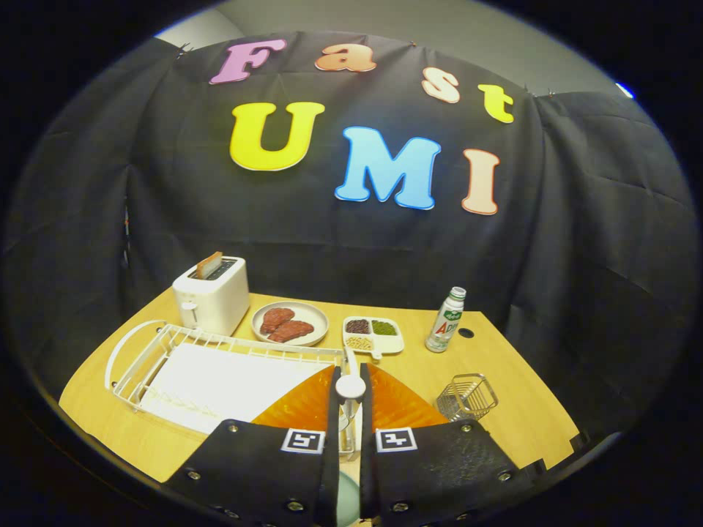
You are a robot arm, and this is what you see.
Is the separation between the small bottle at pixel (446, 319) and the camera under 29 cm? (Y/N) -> N
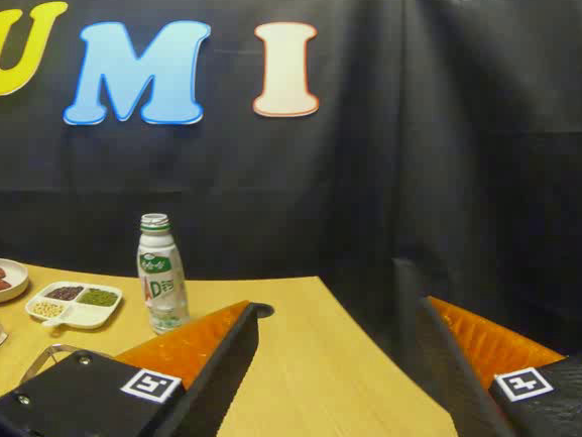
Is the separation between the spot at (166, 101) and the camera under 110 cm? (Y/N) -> Y
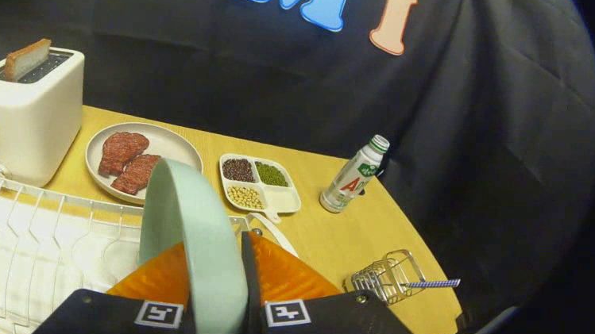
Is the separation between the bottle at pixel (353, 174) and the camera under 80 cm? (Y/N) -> Y
